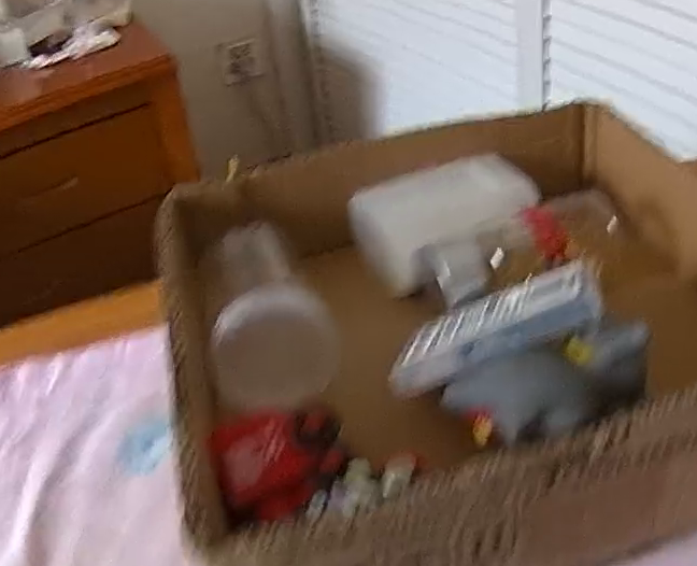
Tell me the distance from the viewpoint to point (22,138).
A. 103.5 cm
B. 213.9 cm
A

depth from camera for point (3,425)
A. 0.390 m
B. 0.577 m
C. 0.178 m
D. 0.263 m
A

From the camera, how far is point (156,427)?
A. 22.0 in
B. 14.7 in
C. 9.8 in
B

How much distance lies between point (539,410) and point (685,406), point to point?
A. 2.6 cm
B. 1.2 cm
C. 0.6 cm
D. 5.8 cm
D

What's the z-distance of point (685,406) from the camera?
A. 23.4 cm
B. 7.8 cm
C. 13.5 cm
A

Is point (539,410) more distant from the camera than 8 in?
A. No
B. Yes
B

